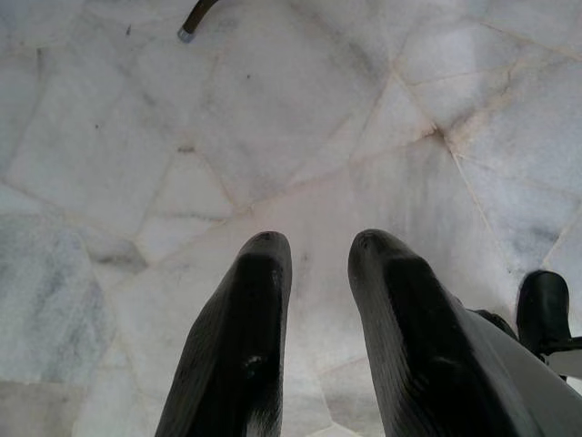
Taking depth into account, the surface at (450, 76) and the surface at (170, 170) are 0.528 m apart.
The estimated depth of the surface at (450, 76) from the camera is 0.644 m.
The distance from the camera to the surface at (362, 131) is 0.649 m.
In camera coordinates, the surface at (95, 224) has a depth of 0.692 m.
The direct distance between the surface at (362, 131) and the surface at (95, 224) works out to 0.522 m.
As the crow flies, the surface at (149, 206) to the surface at (486, 22) is 0.686 m.
